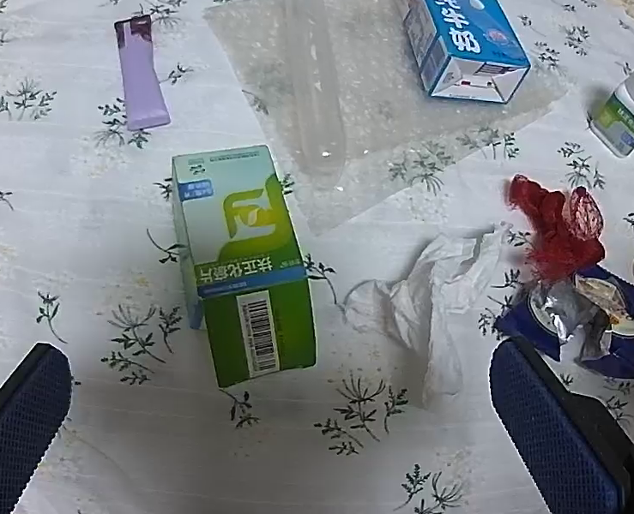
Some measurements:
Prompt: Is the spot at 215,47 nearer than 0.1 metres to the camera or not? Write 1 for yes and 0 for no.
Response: 0

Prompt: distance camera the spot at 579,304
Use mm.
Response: 281 millimetres.

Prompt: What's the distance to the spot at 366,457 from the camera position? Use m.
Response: 0.243 metres.

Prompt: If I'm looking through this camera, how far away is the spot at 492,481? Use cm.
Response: 24.5 centimetres.

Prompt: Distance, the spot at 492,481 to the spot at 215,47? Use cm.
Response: 31.9 centimetres.

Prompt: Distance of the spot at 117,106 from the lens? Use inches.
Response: 12.1 inches.

